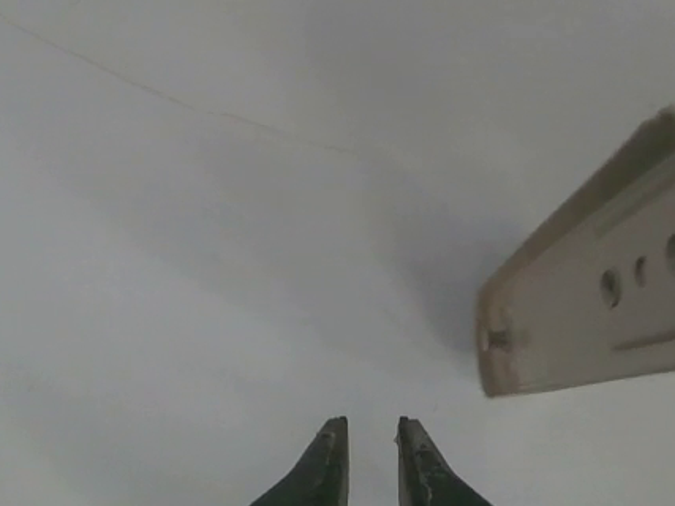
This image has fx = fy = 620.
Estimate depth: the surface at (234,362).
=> About 27.0 centimeters.
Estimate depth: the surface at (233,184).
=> About 24.9 centimeters.
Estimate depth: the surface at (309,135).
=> About 22.9 centimeters.
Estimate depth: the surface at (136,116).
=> About 26.2 centimeters.
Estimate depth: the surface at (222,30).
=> About 23.5 centimeters.
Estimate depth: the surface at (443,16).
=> About 19.9 centimeters.
